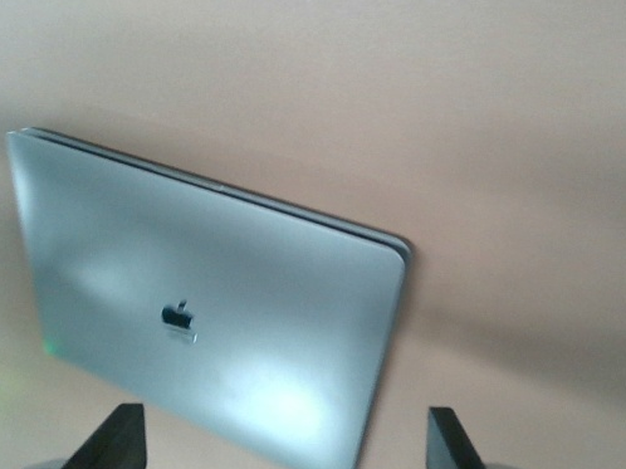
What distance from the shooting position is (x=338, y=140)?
278mm

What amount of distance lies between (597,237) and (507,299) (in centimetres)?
5.7

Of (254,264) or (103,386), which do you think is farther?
(103,386)

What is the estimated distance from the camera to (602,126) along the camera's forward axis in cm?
22.5

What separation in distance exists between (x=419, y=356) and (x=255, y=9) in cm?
22.8

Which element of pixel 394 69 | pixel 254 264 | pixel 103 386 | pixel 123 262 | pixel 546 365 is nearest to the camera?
pixel 394 69

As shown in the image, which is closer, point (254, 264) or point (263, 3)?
point (263, 3)

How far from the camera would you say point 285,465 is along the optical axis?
375 mm

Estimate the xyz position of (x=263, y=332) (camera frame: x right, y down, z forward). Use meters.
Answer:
(-0.034, 0.068, 0.337)

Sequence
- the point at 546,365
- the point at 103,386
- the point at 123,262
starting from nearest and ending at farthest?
the point at 546,365 < the point at 123,262 < the point at 103,386

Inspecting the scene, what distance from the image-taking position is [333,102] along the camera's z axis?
272 millimetres

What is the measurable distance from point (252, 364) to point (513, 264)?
193 millimetres

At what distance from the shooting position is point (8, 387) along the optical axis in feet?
1.675

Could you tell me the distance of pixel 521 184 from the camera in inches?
9.74

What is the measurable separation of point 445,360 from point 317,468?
141 mm

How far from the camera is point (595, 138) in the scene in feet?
0.748

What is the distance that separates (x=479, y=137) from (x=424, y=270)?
0.270 ft

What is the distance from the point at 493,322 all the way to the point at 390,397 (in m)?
0.091

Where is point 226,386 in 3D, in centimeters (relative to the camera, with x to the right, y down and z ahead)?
(-6.5, 11.6, 36.9)

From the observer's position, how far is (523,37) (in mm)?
226

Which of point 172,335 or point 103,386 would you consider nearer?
point 172,335

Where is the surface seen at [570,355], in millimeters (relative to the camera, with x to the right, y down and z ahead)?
(144, 68, 267)

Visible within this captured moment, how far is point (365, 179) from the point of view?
280mm
